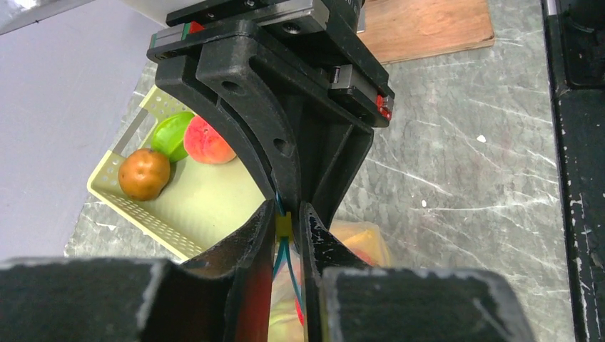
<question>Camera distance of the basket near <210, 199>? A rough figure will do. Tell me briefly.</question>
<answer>46 cm.</answer>
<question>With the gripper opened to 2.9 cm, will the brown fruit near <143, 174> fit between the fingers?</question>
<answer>No</answer>
